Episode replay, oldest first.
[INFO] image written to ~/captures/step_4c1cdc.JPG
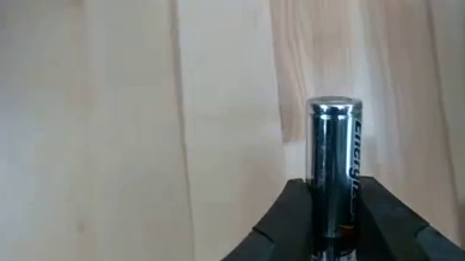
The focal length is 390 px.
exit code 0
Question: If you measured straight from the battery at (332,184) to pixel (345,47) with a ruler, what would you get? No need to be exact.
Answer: The distance is about 11 centimetres.

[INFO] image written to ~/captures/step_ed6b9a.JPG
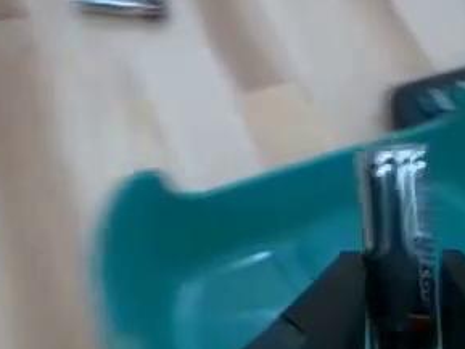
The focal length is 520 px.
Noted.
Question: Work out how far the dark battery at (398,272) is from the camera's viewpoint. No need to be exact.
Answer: About 9 centimetres.

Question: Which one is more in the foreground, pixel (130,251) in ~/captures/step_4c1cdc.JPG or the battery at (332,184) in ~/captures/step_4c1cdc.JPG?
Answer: The battery at (332,184) in ~/captures/step_4c1cdc.JPG is the nearer one.

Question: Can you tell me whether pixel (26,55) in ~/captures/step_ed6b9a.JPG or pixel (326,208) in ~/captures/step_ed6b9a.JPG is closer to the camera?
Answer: Pretty sure it's pixel (326,208) in ~/captures/step_ed6b9a.JPG.

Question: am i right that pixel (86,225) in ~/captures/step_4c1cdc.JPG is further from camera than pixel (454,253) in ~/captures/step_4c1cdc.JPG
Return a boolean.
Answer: True

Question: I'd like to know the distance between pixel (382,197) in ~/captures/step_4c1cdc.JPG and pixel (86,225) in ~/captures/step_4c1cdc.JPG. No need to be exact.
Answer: About 14 centimetres.

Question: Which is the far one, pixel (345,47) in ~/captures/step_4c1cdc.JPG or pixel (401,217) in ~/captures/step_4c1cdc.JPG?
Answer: The more distant is pixel (345,47) in ~/captures/step_4c1cdc.JPG.

